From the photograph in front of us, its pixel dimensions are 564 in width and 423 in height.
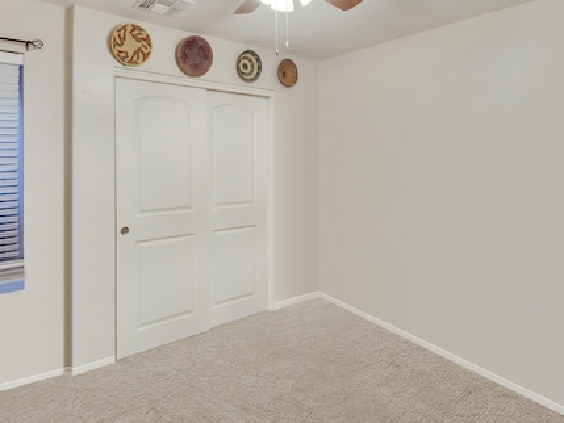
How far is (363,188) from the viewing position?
11.3ft

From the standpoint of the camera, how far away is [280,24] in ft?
8.79

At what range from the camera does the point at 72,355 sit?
2465 millimetres

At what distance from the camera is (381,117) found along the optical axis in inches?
127

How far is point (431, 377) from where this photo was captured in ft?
8.73

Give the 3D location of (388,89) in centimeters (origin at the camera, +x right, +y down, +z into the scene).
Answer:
(85, -99, 315)

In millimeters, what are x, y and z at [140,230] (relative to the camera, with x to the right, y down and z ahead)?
(-1040, 135, 2749)

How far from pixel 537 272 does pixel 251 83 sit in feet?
7.93

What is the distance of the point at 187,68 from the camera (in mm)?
2813

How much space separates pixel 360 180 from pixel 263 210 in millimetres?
903

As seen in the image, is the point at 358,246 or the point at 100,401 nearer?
the point at 100,401

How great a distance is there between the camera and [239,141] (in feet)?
10.9

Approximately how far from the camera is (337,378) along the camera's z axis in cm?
259

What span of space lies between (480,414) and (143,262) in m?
2.27

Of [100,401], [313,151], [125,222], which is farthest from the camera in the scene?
[313,151]

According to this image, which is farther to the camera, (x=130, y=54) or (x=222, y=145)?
(x=222, y=145)

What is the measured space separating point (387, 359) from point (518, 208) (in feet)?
4.34

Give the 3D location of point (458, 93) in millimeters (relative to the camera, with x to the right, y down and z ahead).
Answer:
(1193, -813, 2711)

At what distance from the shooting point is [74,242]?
2404 mm

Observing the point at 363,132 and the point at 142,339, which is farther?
the point at 363,132

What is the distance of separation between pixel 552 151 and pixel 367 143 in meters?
1.34

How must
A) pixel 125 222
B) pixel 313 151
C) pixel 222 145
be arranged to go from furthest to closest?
1. pixel 313 151
2. pixel 222 145
3. pixel 125 222

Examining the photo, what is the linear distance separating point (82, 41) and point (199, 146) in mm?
1099
